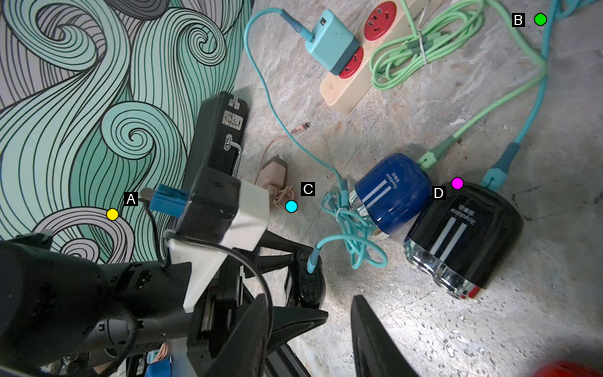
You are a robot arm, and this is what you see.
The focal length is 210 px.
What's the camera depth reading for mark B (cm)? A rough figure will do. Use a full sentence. Measured from the camera, mark B is 15 centimeters away.
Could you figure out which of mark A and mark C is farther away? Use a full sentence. Of mark A and mark C, the one sitting further away is mark A.
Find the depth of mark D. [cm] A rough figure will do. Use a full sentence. The camera's distance to mark D comes out to 16 centimeters.
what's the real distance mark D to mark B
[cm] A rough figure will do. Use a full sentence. The 3D distance between mark D and mark B comes to 13 centimeters.
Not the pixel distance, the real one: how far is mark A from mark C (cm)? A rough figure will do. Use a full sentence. The segment joining mark A and mark C has a length of 51 centimeters.
